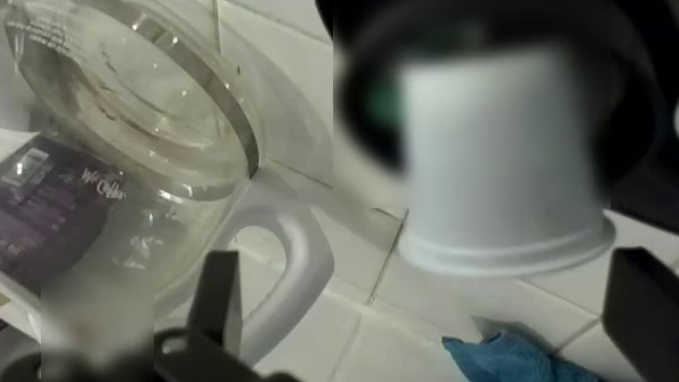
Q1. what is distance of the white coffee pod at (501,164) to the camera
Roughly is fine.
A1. 16 cm

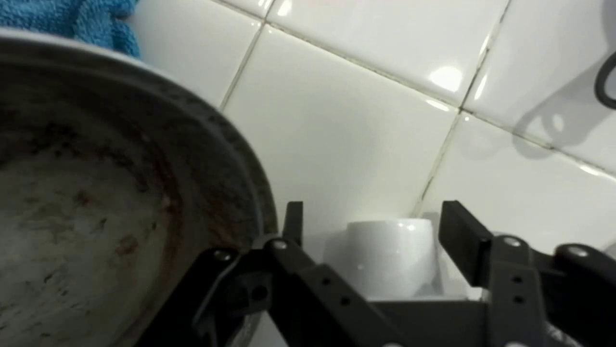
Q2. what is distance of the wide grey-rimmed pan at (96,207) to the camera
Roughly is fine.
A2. 17 cm

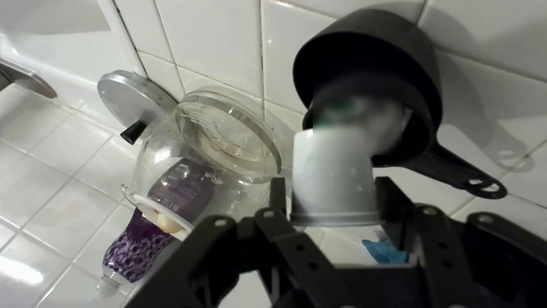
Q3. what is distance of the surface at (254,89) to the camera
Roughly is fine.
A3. 32 cm

